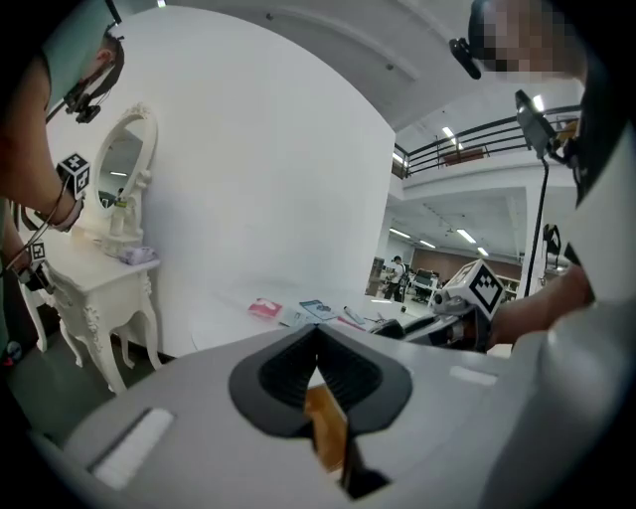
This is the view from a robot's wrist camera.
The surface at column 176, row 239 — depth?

It's 58.5 cm away.

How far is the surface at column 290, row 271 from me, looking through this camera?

About 80.3 cm from the camera.

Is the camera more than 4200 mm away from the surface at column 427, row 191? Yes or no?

no

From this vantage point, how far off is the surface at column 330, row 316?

Estimated at 54.1 cm.

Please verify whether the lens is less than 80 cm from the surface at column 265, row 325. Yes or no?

yes

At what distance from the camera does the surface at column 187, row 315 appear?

The surface at column 187, row 315 sits about 63.9 cm away.

